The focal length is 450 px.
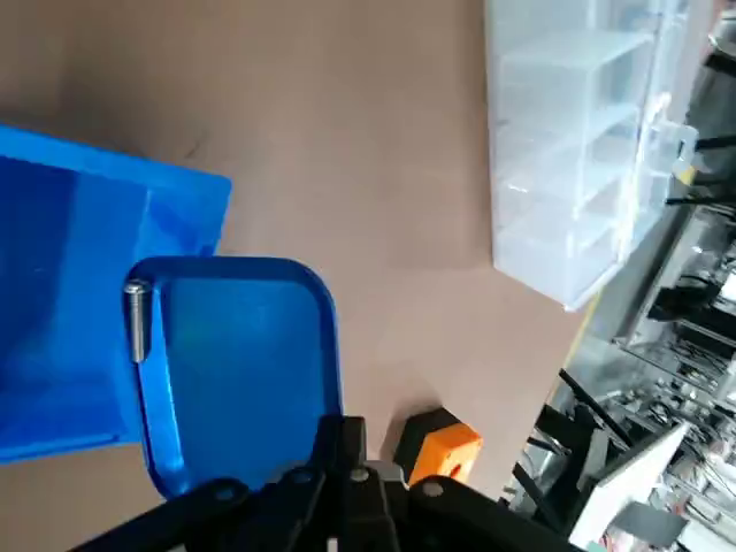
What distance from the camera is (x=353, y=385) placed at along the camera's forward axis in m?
0.44

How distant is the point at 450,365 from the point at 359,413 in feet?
0.44

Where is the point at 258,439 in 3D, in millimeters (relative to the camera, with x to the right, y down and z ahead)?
(-43, 63, 173)

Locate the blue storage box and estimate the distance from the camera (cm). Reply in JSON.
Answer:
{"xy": [58, 289], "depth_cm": 24.2}

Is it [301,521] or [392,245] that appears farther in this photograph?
[392,245]

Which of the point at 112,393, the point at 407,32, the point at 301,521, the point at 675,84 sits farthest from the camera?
the point at 675,84

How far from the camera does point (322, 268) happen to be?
0.35 meters

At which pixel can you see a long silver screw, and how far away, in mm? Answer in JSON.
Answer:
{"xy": [136, 323], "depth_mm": 161}

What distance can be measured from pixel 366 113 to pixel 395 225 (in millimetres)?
101

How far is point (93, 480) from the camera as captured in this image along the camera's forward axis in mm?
304

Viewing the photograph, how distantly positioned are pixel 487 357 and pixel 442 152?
0.31m

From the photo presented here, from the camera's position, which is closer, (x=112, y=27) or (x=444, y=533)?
(x=444, y=533)

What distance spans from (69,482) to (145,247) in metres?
0.17

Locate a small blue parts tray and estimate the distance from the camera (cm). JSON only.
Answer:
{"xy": [244, 358], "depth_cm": 16.8}

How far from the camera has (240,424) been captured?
173 millimetres

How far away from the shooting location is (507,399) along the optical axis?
2.244ft

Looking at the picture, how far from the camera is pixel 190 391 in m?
0.17

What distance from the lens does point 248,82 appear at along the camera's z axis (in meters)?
0.26

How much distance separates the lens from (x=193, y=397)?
0.566ft

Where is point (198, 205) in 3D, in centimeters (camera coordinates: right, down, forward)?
(-7.8, -3.3, 20.4)
